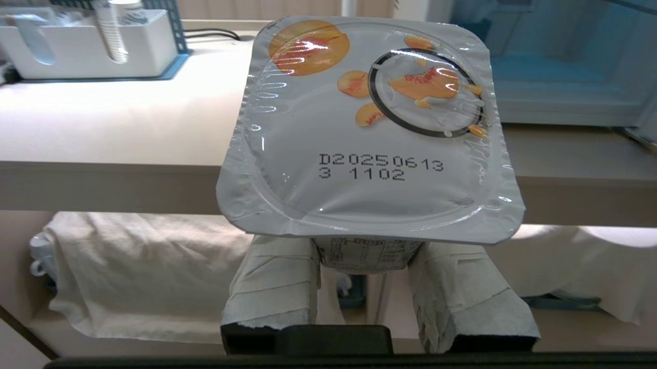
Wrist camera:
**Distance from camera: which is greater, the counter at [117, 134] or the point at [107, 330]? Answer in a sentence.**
That would be the point at [107, 330].

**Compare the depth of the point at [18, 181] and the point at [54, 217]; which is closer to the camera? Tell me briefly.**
Should be the point at [18, 181].

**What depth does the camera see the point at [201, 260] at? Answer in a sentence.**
I'd estimate 757 mm.

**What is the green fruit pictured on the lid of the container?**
The fruit pictured on the lid is orange-yellow, not green.

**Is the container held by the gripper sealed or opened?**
It is still sealed, with its lid covering the whole top.

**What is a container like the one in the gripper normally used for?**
Holding a single serving of food

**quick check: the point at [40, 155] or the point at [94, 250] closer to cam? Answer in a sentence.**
The point at [40, 155] sits closer.

